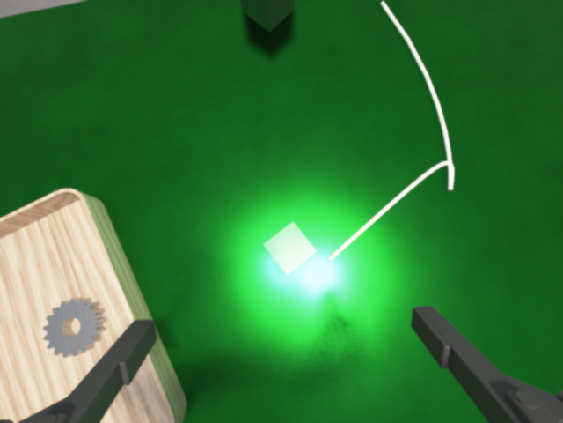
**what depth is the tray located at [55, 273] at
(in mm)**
I'd estimate 246 mm.

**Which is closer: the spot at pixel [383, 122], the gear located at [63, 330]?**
The gear located at [63, 330], by the look of it.

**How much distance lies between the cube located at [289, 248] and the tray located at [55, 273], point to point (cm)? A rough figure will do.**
Estimated: 21 cm.

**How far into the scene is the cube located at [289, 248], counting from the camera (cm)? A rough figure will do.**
About 22 cm.

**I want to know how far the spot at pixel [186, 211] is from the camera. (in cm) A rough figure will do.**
Roughly 26 cm from the viewpoint.

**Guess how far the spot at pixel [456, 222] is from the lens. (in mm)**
The spot at pixel [456, 222] sits about 258 mm away.

